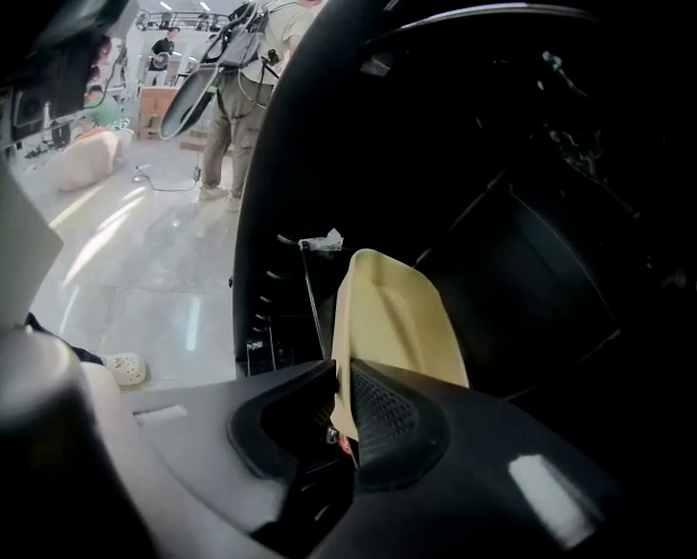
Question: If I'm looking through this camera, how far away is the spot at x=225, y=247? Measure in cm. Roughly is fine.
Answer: 89cm

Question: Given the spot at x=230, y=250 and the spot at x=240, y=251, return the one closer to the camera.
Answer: the spot at x=240, y=251

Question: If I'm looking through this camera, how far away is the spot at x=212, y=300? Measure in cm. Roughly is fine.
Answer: 65cm

